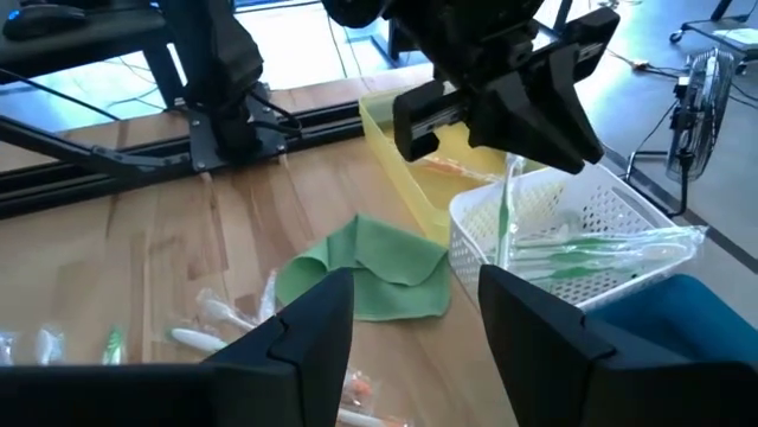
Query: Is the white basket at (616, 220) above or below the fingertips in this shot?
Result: Above.
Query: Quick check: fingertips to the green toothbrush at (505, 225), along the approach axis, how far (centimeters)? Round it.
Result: Roughly 26 cm.
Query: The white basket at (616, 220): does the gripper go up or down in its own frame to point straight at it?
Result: Down.
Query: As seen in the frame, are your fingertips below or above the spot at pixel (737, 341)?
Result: Above.
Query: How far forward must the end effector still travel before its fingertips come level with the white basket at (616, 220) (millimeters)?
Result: Roughly 289 mm.
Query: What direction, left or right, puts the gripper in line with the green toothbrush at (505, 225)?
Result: Right.
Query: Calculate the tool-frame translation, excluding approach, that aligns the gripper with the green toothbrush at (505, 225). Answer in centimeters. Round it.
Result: Right: 11 cm; down: 9 cm.
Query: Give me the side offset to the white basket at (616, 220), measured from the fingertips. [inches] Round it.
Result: Right: 9 in.
